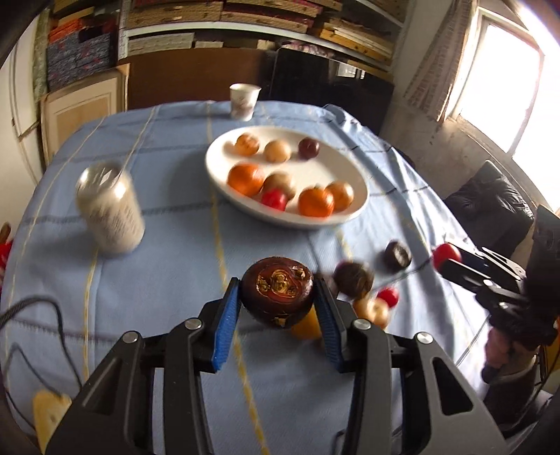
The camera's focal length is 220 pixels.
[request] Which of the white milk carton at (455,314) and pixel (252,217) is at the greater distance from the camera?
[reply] not in this picture
[request] Not the pixel distance, the real one: how far is pixel (334,177) from pixel (304,171)? Use m. Number only.
[reply] 0.056
[request] Give a pixel on a dark brown ridged fruit, and its distance along the optical axis in m.
[reply] (277,301), 0.106 meters
[request] Which lies at the greater depth: pixel (269,150) or pixel (151,270)?
[reply] pixel (269,150)
[request] Depth-wise, pixel (309,150) or the drink can at (110,210): which comes first?
[reply] drink can at (110,210)
